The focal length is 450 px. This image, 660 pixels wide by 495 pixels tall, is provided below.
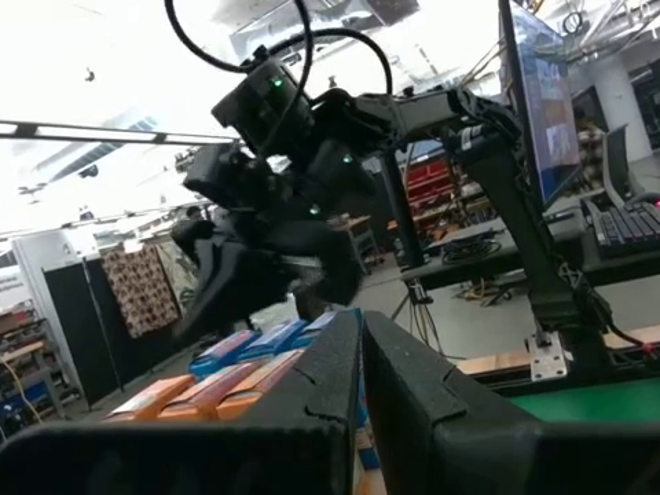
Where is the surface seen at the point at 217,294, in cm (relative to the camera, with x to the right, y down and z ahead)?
(-7.9, 3.3, 31.0)

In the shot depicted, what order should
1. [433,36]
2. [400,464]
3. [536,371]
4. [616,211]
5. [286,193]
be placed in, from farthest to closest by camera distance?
[433,36] → [616,211] → [536,371] → [286,193] → [400,464]

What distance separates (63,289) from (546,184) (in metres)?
5.465

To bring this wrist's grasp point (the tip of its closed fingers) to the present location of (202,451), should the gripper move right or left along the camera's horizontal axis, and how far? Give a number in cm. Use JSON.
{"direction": "left", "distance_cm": 1.7}

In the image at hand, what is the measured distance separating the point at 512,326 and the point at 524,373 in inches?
112.44

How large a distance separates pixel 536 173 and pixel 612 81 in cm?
503.3

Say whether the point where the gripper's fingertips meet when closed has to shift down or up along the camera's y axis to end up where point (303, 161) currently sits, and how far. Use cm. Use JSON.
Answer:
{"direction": "up", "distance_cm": 9.3}

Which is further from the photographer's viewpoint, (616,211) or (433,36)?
(433,36)

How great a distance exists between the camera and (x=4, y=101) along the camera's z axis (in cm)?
354.5

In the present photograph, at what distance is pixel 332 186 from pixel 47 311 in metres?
5.452

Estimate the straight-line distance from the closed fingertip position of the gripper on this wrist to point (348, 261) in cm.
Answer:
17.9

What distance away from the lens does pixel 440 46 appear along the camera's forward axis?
438.0 centimetres

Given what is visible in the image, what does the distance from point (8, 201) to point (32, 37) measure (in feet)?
6.345

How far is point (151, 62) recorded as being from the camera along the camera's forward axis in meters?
4.009

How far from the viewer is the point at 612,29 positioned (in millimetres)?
4657

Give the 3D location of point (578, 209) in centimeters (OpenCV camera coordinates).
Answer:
(67.9, -10.4, 123.3)

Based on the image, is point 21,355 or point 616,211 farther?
point 21,355

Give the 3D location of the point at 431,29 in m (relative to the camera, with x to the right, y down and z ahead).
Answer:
(0.967, -2.096, 4.306)

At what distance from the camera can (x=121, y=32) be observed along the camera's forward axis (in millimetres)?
3547

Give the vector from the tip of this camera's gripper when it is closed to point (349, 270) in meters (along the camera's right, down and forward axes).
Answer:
(0.005, -0.005, 0.179)

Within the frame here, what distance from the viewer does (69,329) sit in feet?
16.497

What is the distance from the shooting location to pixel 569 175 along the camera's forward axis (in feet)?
3.901

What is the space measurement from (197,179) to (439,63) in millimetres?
4697

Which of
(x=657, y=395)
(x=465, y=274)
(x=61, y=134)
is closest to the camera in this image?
(x=657, y=395)

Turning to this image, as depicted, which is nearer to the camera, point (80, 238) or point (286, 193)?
point (286, 193)

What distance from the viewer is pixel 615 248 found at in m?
0.986

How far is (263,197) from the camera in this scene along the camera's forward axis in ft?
1.052
